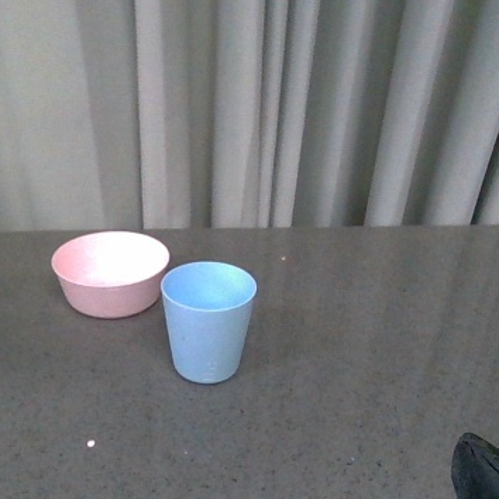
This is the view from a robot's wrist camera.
Q1. How long is the cup @ (207,296) please? A rough figure will do.
A1. 11 cm.

Q2. Teleop here, how wide is the cup @ (207,296) so I can set the jaws? A rough figure will do.
A2. 6 cm.

Q3. How far away does the cup @ (207,296) sit from the point where this was shot? A rough figure will do.
A3. 50 cm.

